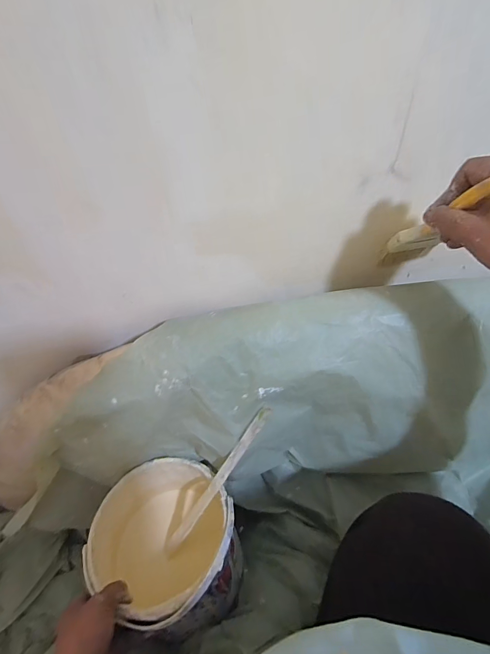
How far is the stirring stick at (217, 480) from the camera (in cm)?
46.4
